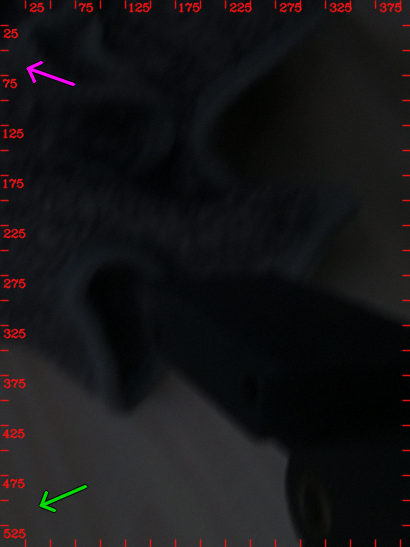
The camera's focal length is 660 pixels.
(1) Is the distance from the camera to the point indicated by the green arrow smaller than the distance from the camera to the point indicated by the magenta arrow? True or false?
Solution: False.
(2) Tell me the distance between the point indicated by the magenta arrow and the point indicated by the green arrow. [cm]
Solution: 11.0
